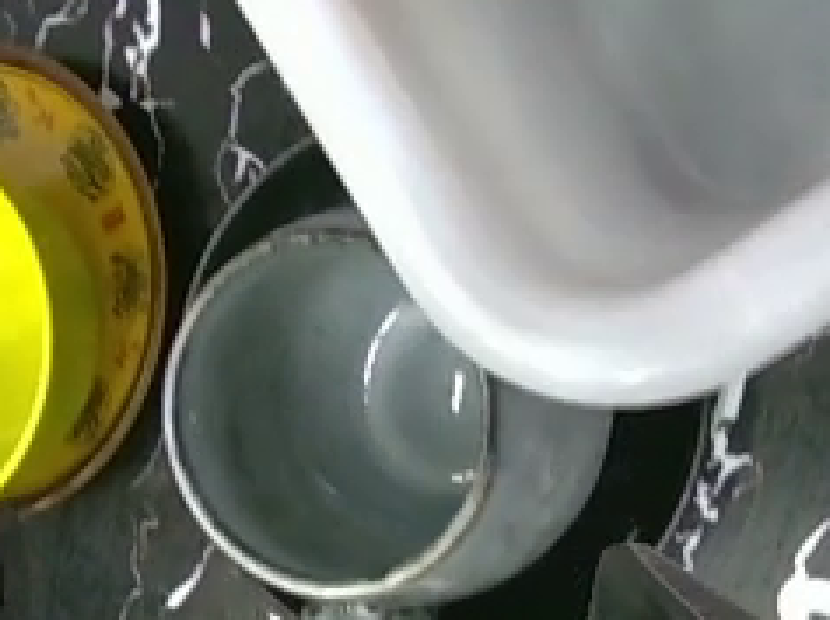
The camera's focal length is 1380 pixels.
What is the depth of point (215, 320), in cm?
31.0
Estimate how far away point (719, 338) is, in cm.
22.0
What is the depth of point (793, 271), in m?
0.214
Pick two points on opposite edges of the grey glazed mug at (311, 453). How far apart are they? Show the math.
Real size ≈ 8.7 cm
Opposite edges: (175, 344), (481, 589)
Size in the image = √((481 − 175)² + (589 − 344)²) = 392 px
